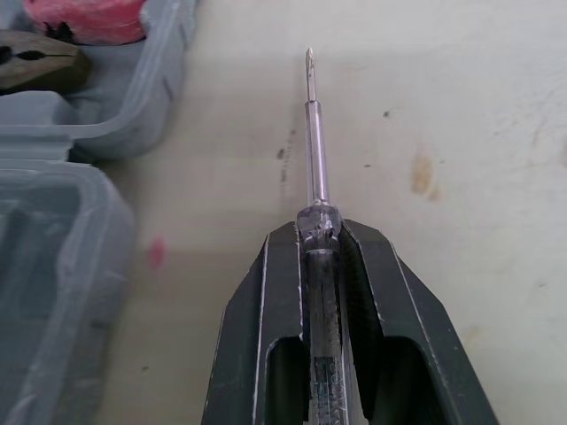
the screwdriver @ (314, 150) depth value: 4.3 in
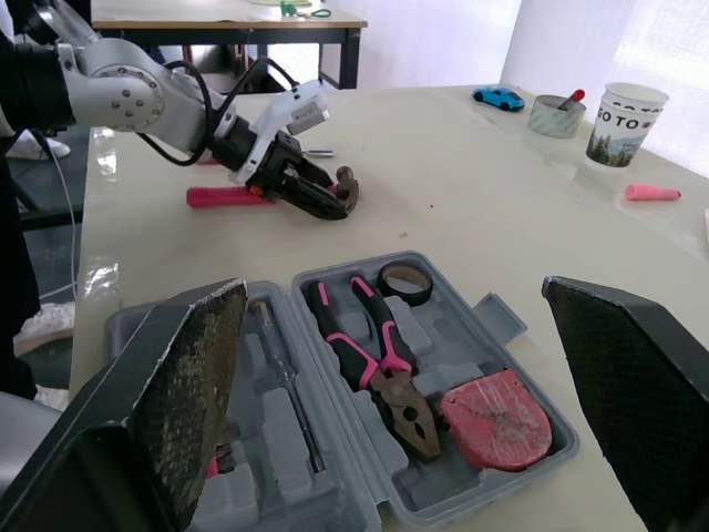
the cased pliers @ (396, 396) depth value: 10.1 in
